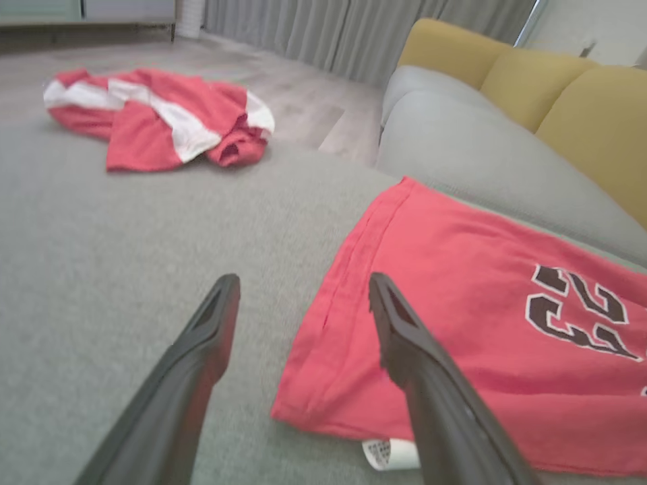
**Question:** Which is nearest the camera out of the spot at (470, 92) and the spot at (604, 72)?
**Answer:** the spot at (604, 72)

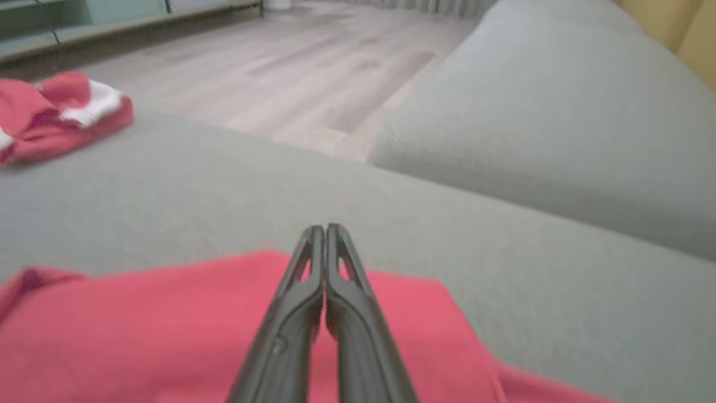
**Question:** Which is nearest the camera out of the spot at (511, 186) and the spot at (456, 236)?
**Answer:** the spot at (456, 236)

